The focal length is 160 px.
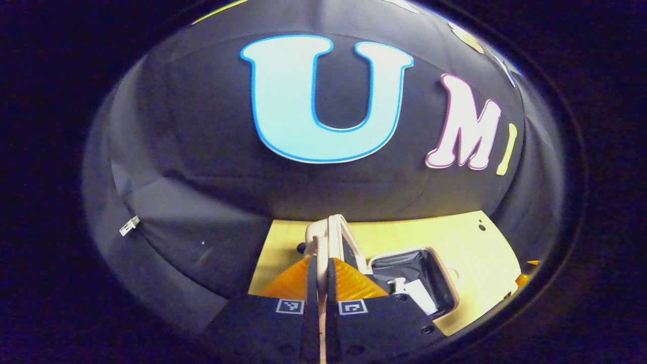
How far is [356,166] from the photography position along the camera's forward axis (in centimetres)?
35.9

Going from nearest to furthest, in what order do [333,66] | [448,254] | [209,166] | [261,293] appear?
[261,293], [333,66], [209,166], [448,254]

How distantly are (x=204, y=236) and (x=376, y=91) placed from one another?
0.66m

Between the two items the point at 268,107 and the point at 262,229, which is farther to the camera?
the point at 262,229

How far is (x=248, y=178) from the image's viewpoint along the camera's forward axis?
0.36 meters

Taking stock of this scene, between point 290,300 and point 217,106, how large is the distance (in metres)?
0.37

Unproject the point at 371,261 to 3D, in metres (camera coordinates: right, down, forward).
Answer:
(0.141, 0.251, 0.407)

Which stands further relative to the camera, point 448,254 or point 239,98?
point 448,254

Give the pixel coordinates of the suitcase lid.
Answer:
[337,237]

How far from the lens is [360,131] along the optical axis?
11.73 inches

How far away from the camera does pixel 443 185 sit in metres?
0.43

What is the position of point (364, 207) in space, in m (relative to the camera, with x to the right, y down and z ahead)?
(0.133, 0.080, 0.497)

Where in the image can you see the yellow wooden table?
(470, 237)

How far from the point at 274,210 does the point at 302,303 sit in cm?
45.8

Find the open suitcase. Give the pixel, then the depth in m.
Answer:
[429, 273], 0.363 m

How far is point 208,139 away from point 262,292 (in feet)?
1.16

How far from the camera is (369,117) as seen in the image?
0.28 metres

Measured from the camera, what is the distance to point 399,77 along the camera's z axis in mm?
224

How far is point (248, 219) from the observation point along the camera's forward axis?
1.623ft

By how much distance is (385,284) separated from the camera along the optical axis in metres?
0.35
